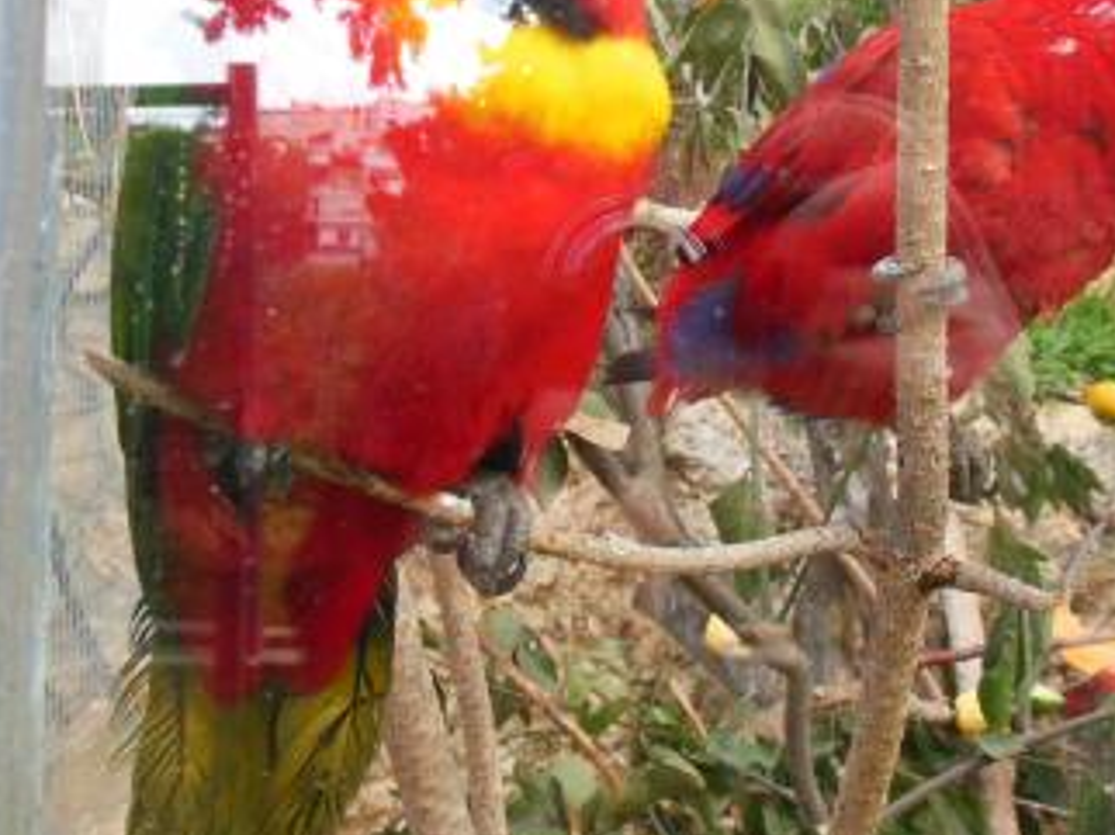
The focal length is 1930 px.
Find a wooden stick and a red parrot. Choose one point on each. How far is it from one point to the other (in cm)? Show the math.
Wooden stick: pixel (548, 538), depth ≈ 46.7 cm
Red parrot: pixel (382, 247), depth ≈ 43.8 cm
Gap in the image plane ≈ 8.0 cm
Depth gap = 46.7 − 43.8 = 2.9 cm
Total distance = √(gap in the image plane² + depth gap²) = √(8.0² + 2.9²) = 8.5 cm
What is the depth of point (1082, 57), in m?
0.571
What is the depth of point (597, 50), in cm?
45.7
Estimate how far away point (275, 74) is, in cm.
42.2
